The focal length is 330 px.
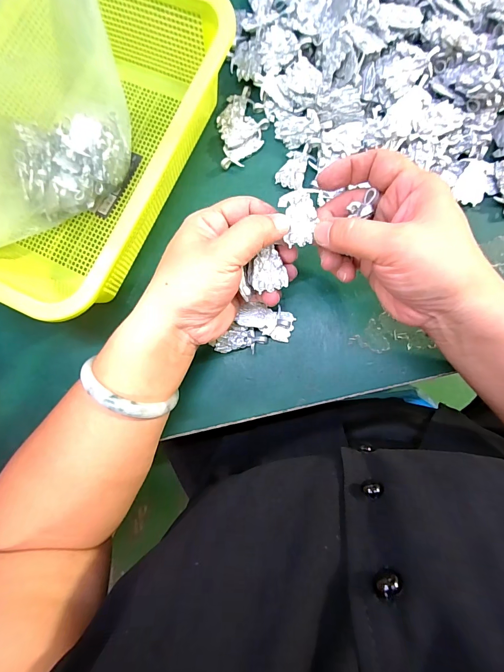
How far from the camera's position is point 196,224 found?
0.22 metres

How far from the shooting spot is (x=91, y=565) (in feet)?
0.74

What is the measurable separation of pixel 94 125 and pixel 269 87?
15.3cm

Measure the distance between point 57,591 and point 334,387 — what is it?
0.22m

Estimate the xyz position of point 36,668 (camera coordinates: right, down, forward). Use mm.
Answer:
(-100, 154, 155)

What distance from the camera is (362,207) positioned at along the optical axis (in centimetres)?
21.4

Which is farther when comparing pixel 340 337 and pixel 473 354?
pixel 340 337

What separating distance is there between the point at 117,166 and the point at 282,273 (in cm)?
18.2

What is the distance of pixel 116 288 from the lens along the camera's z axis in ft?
0.95

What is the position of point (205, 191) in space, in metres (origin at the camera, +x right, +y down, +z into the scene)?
(-0.042, -0.131, 0.301)

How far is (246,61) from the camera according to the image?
0.983 feet

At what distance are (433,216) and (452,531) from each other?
0.15 meters

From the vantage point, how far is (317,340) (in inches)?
10.73

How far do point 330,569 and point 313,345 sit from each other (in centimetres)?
15.9

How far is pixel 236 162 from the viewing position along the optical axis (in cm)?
29.8

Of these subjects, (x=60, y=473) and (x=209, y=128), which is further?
(x=209, y=128)

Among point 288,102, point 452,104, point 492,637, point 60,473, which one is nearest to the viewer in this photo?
point 492,637

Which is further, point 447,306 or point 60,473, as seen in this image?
point 60,473

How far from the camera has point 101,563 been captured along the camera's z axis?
241mm

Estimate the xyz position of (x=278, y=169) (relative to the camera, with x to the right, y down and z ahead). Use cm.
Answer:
(2.4, -14.8, 29.6)

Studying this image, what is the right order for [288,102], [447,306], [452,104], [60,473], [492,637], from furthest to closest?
1. [288,102]
2. [452,104]
3. [60,473]
4. [447,306]
5. [492,637]

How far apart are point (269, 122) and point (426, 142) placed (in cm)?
13.2

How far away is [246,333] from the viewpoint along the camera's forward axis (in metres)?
0.27
